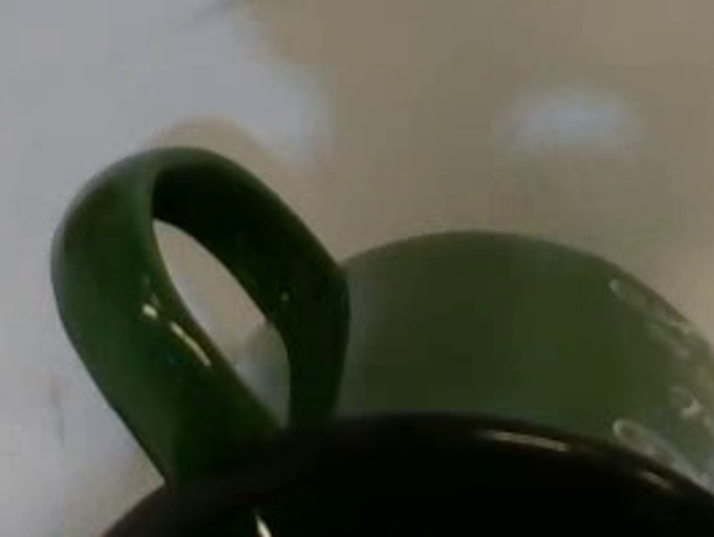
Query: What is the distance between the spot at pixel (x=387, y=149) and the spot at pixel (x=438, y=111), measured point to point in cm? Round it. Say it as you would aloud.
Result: one centimetre
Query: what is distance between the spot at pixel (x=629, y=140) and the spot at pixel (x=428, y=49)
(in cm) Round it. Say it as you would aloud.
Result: three centimetres
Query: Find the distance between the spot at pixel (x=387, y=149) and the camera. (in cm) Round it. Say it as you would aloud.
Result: twenty-five centimetres
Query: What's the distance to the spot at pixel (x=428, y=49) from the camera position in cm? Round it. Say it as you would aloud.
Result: twenty-four centimetres
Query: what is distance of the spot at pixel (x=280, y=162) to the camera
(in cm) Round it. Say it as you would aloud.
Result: twenty-five centimetres
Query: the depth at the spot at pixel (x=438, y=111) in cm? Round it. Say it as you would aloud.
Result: twenty-five centimetres
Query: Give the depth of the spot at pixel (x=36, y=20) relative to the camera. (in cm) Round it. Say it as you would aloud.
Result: twenty-five centimetres
